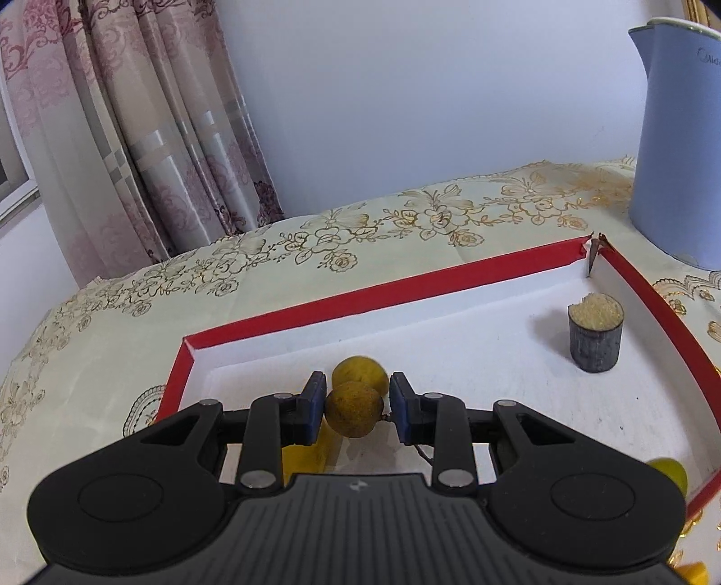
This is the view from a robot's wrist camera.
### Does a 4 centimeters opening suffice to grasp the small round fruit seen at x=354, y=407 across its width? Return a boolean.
True

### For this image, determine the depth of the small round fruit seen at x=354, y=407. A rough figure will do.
14 centimeters.

